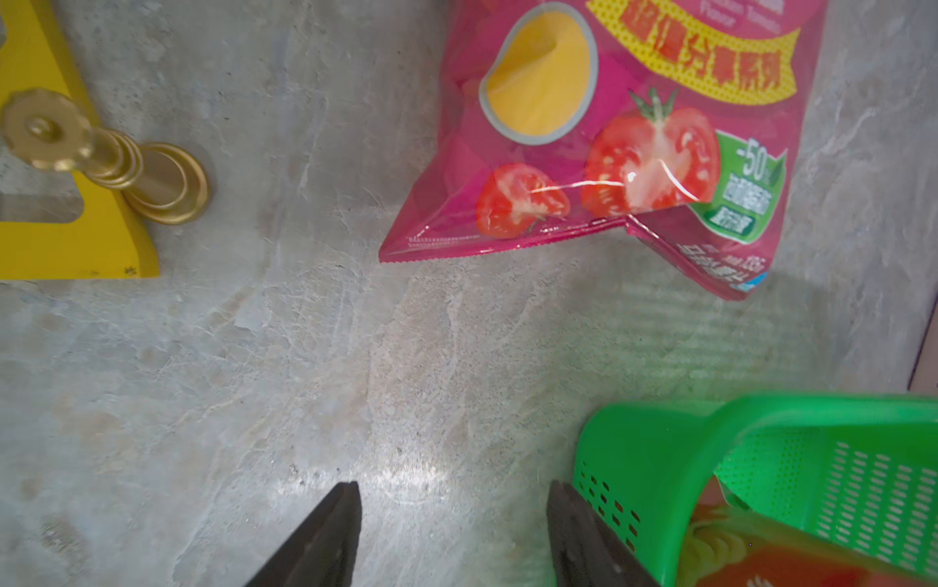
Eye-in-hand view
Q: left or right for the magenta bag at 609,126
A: right
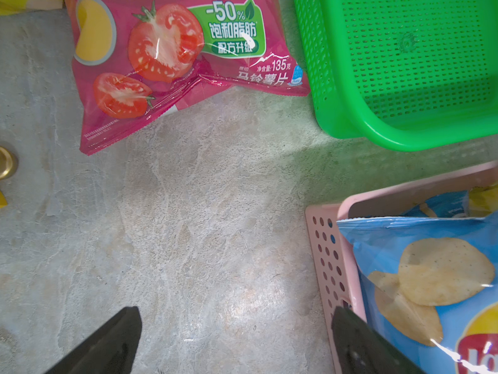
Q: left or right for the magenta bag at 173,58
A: left
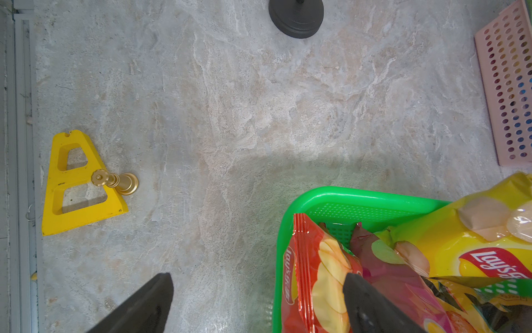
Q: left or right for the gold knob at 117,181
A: left
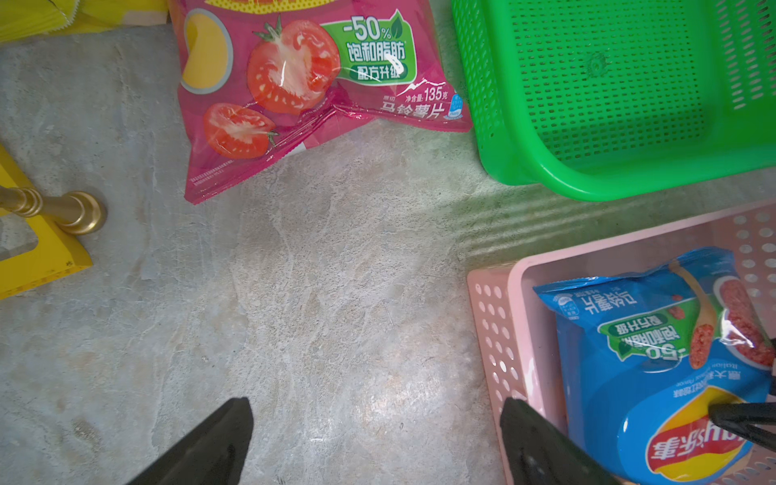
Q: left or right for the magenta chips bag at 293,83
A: left
